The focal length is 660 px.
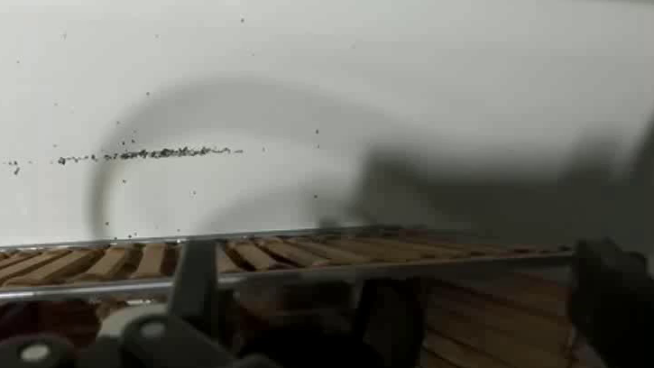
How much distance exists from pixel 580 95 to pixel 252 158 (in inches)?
5.26

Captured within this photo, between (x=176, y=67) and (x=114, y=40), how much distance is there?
0.024 meters

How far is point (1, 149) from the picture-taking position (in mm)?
233

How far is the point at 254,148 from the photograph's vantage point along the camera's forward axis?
0.253 m

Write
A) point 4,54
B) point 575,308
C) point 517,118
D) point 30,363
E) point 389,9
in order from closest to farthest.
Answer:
point 30,363 → point 575,308 → point 4,54 → point 389,9 → point 517,118

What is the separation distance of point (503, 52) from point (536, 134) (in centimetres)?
3.8

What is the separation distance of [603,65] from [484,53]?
0.165 ft

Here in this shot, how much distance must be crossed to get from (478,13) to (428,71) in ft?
0.091

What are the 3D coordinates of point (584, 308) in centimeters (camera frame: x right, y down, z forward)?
(5.9, 2.9, 16.0)

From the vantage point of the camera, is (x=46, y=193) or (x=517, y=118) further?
(x=517, y=118)

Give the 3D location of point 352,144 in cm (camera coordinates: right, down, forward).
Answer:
(1.0, -1.5, 26.1)

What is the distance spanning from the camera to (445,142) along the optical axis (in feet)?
0.884

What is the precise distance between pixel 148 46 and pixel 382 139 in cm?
9.6

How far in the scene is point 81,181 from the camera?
0.798ft

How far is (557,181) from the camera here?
0.286 m

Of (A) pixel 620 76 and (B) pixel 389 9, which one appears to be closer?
(B) pixel 389 9

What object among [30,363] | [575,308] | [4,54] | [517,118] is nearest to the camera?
[30,363]

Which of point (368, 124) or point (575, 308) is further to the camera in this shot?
point (368, 124)

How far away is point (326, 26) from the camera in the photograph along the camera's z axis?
9.53 inches

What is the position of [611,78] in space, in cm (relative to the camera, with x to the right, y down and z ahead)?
(11.2, -4.2, 27.4)

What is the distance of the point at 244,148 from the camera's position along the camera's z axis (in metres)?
0.253

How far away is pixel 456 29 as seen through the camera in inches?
9.95

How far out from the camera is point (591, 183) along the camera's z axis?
0.949ft
